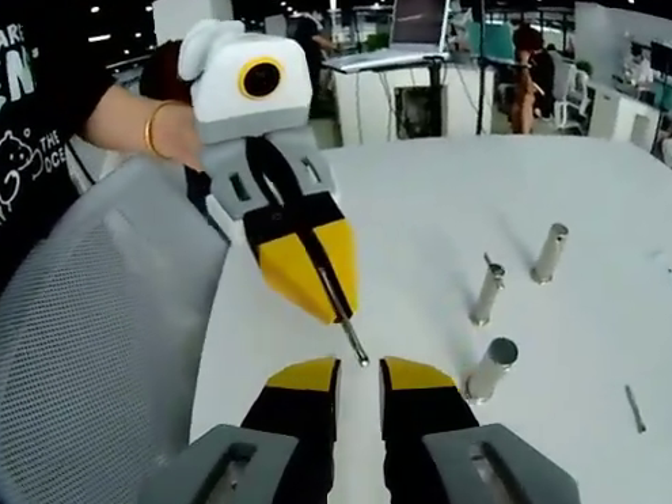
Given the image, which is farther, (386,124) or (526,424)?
(386,124)

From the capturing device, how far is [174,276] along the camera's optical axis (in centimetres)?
27.9

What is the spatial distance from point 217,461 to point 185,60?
19.1cm

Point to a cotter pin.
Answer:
(356, 343)

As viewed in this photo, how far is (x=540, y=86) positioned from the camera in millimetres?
1449

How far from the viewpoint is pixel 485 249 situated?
0.958ft

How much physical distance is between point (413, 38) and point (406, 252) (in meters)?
0.67

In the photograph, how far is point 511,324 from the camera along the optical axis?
0.22m

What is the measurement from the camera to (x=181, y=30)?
8.387 ft

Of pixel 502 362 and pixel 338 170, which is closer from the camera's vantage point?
pixel 502 362

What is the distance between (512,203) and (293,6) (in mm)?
5078

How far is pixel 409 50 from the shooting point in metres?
0.61

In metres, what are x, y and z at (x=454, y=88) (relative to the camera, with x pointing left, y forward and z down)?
(-0.834, 1.681, -1.142)

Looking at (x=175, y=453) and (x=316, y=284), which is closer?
(x=316, y=284)

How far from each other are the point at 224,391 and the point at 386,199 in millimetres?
312

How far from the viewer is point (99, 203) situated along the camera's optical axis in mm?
211

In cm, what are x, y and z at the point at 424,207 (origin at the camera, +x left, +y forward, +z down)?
(-11.7, 36.7, -5.9)

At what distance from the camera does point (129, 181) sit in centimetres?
25.0
